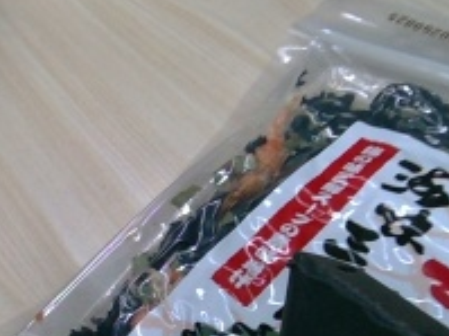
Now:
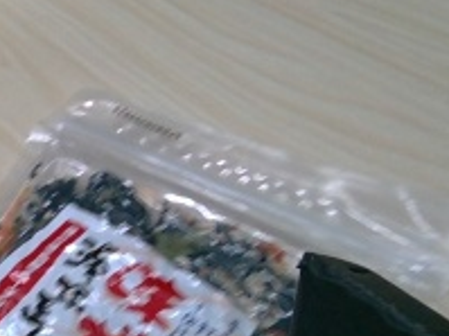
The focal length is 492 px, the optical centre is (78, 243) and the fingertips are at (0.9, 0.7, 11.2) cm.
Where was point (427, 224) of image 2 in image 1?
out of view
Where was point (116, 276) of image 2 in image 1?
out of view
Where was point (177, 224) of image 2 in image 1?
out of view
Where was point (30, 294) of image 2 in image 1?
[336, 222]
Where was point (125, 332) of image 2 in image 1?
out of view
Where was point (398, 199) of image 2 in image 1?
out of view
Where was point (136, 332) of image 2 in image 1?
out of view
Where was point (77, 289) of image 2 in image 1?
[409, 222]
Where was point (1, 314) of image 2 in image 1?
[297, 244]
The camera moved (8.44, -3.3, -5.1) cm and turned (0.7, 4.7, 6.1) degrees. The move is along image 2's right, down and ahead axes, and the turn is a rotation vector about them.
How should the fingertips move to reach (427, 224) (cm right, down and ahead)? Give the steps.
Match in image 1: out of view, so can't triangulate
Depth by eye ≈ 20.8 cm
Right of the camera = (x - centre x) * depth / focal length = (427 - 78) * 20.8 / 492 = 14.8 cm
Down from the camera = (y - centre y) * depth / focal length = (224 - 243) * 20.8 / 492 = -0.8 cm
Offset = (right, down, depth) - fingertips = (14.8, -0.8, 20.8) - (0.9, 0.7, 11.2) = (13.9, -1.5, 9.6) cm
Would closing now pinch that exact spot? no
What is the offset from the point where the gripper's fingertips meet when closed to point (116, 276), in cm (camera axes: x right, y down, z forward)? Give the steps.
Match in image 1: out of view, so can't triangulate
Depth by eye ≈ 20.3 cm
Right of the camera = (x - centre x) * depth / focal length = (116 - 78) * 20.3 / 492 = 1.6 cm
Down from the camera = (y - centre y) * depth / focal length = (276 - 243) * 20.3 / 492 = 1.4 cm
Offset = (right, down, depth) - fingertips = (1.6, 1.4, 20.3) - (0.9, 0.7, 11.2) = (0.7, 0.7, 9.1) cm
Would closing now pinch that exact spot? no
